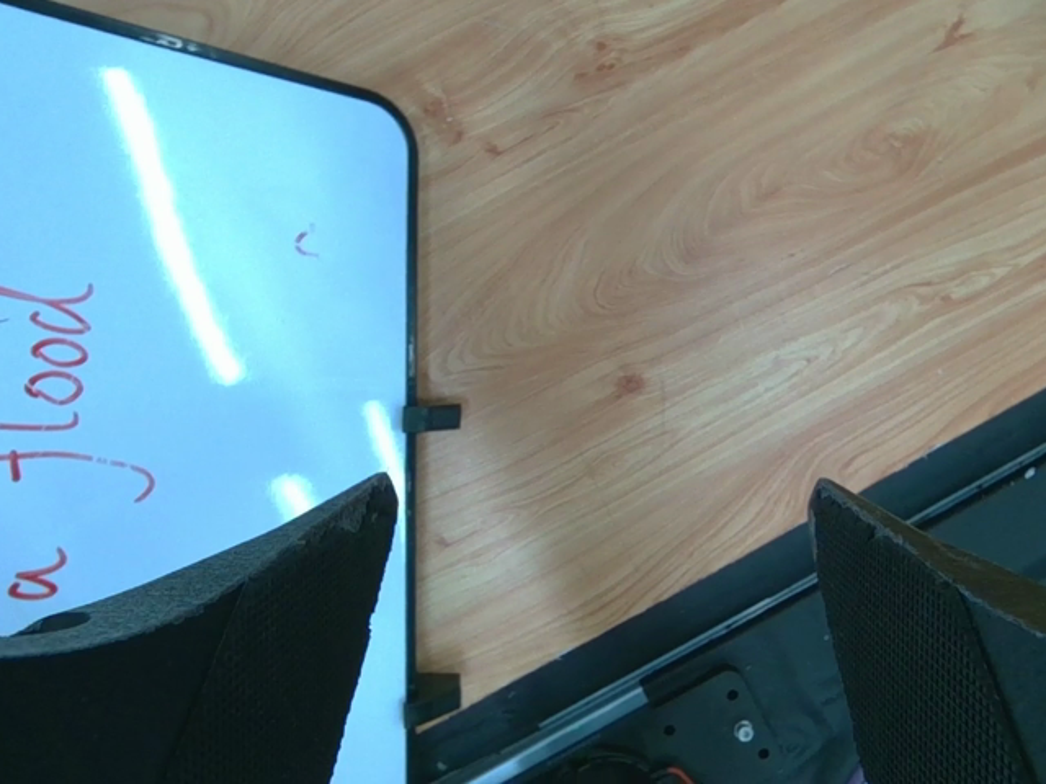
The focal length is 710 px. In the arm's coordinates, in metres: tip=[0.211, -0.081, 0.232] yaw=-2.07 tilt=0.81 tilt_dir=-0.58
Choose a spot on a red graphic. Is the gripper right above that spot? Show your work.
Red graphic: at (31, 575)
Spot straight below the gripper: (567, 401)
Offset right in the image ≈ -0.195 m
Offset up in the image ≈ -0.055 m
Image right, in the arm's axes = (cos(yaw), sin(yaw)) = (cos(-2.07), sin(-2.07)) = (-0.479, -0.878)
Image up, in the arm's axes = (-sin(yaw), cos(yaw)) = (0.878, -0.479)
Move = offset right · image right + offset up · image up = -0.195 · (-0.479, -0.878) + (-0.055) · (0.878, -0.479) = (0.045, 0.198) m
Target = tip + move = (0.211, -0.081) + (0.045, 0.198) = (0.256, 0.117) m
Distance to move = √(0.045² + 0.198²) = 0.203 m
Lined up (within 0.02 m)? 0.203 ≥ 0.02, so no
